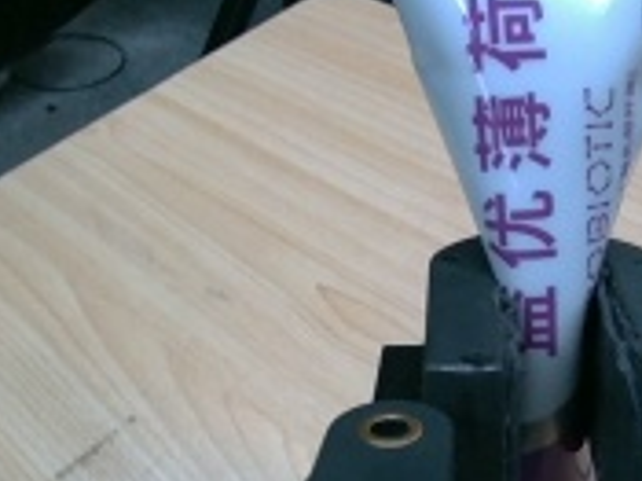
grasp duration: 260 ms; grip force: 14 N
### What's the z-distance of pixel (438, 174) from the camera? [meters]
About 0.350 m.

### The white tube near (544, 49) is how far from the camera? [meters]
About 0.076 m.

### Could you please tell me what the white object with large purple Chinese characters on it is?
It looks like a squeezable tube, probably of toothpaste.

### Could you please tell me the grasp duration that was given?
The grasp duration given is 260 ms.

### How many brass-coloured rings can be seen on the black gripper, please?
Just one

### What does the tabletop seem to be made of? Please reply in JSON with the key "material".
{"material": "wood or wood-effect laminate"}

